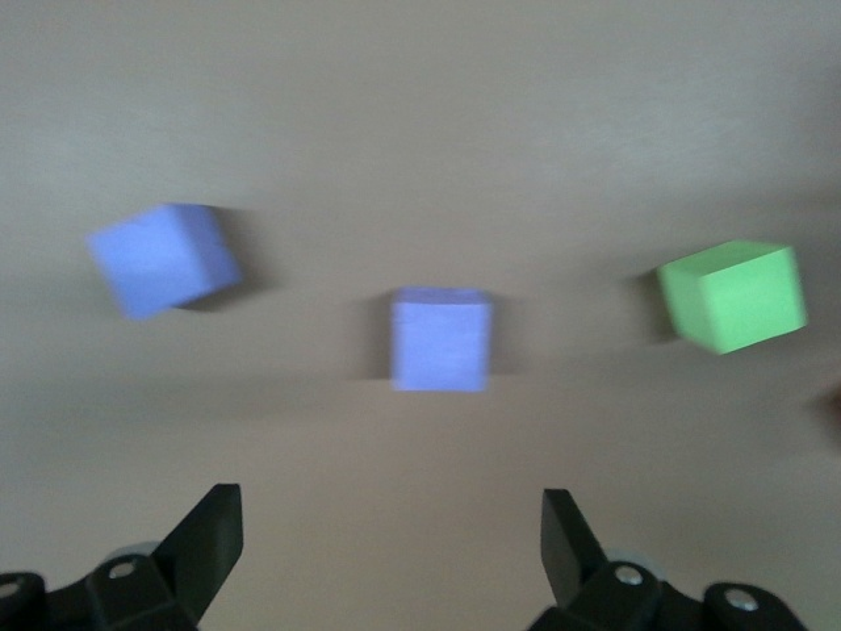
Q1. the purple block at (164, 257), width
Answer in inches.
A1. Around 3.3 in

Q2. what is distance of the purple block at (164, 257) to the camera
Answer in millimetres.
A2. Around 326 mm

